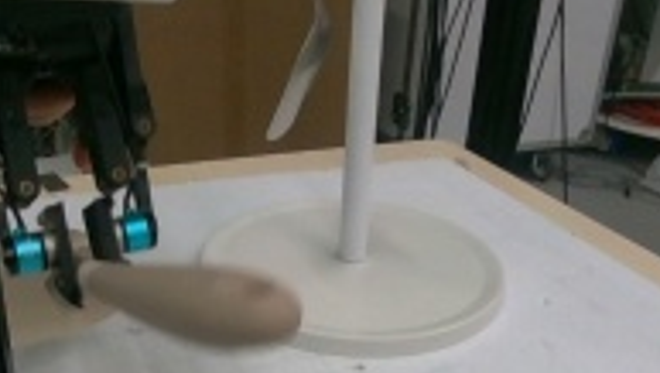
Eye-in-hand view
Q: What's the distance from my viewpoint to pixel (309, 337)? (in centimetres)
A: About 42.8 centimetres.
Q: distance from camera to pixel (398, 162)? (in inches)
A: About 29.6 inches.
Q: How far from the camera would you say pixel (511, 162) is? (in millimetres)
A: About 1605 millimetres.
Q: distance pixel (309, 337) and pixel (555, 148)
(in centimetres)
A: About 234.3 centimetres.
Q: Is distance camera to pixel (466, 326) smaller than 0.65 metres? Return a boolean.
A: True
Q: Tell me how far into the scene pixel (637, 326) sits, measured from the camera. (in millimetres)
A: About 480 millimetres.
